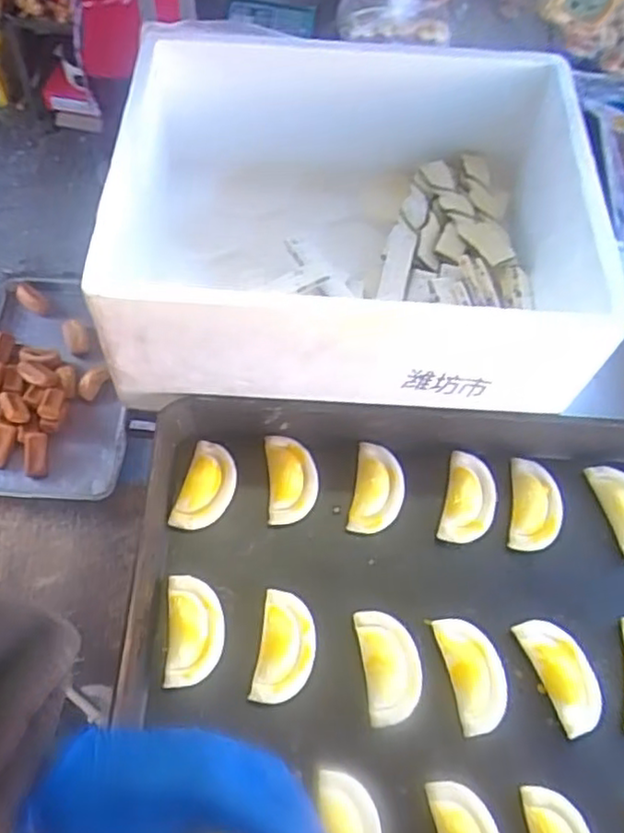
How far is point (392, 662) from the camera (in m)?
0.543
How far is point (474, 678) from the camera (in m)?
0.536
